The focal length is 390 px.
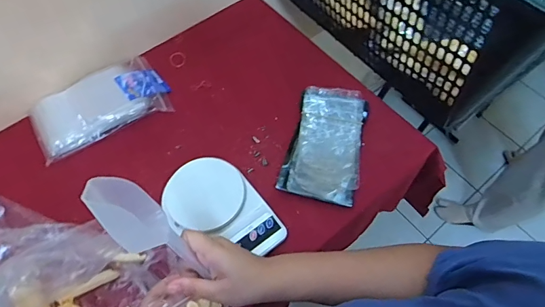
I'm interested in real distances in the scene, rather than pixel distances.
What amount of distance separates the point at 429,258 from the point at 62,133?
0.572 m

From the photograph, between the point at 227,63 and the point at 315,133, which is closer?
the point at 315,133

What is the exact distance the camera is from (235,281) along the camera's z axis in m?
0.394

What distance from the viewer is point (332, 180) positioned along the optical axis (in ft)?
1.976

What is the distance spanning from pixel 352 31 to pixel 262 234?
14.32 inches

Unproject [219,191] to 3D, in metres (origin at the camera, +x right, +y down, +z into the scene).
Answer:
(-0.077, 0.056, 0.579)

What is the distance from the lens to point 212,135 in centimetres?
66.3

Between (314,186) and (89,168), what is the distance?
35.7cm

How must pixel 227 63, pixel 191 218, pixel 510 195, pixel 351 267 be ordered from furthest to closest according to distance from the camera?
pixel 510 195
pixel 227 63
pixel 191 218
pixel 351 267

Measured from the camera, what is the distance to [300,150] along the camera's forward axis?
63.6 cm

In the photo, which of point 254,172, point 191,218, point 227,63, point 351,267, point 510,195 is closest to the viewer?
point 351,267

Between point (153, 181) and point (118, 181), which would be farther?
point (153, 181)

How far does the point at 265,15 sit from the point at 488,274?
662 millimetres

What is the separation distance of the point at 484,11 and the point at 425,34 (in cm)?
9.8

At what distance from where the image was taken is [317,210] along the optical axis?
1.934 feet

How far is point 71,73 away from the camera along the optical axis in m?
0.804

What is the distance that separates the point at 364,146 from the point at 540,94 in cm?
152.5

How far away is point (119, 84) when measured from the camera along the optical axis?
68.1 cm

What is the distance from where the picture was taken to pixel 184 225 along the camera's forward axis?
22.17 inches

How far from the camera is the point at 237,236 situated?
56.7 centimetres

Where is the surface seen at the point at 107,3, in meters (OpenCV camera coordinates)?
(-0.339, -0.311, 0.819)

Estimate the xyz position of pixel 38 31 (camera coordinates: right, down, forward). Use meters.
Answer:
(-0.445, -0.232, 0.763)

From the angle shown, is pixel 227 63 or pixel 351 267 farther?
pixel 227 63
